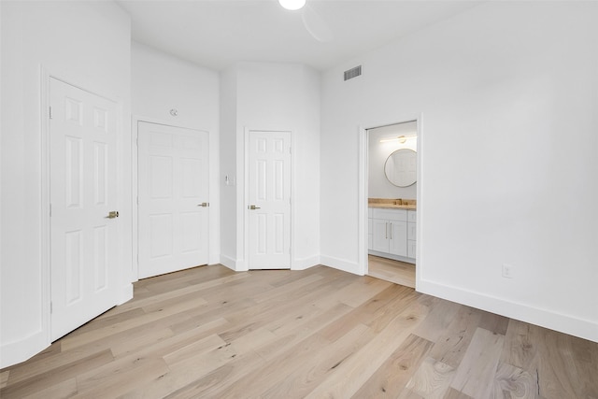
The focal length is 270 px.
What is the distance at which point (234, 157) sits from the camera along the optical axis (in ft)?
12.8

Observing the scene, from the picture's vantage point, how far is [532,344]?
211cm

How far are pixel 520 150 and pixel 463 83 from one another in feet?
2.93

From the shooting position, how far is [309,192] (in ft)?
13.7

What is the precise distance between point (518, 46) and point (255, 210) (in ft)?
11.4

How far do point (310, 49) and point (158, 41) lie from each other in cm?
195

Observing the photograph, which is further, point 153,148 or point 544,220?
point 153,148

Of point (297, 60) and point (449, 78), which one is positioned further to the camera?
point (297, 60)

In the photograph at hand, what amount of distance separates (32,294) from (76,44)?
207 cm

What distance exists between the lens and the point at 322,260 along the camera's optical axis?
168 inches

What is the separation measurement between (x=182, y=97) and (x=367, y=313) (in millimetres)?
3726

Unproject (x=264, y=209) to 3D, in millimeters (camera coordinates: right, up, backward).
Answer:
(-512, -154, -4004)

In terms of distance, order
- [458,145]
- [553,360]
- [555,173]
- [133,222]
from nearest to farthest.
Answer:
[553,360]
[555,173]
[458,145]
[133,222]

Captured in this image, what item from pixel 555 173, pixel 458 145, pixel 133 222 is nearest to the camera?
pixel 555 173

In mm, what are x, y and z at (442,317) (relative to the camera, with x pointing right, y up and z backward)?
(1365, -1120, -2539)

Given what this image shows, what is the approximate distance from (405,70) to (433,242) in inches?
81.8

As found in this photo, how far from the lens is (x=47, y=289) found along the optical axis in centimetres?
207

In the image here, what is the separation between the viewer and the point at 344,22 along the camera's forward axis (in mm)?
2973

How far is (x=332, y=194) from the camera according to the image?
414cm

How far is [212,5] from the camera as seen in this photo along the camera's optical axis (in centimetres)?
271

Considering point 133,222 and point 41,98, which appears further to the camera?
point 133,222

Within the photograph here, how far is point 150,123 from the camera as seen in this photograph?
3592mm

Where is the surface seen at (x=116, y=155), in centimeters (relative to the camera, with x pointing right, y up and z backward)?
(-187, 45, -273)
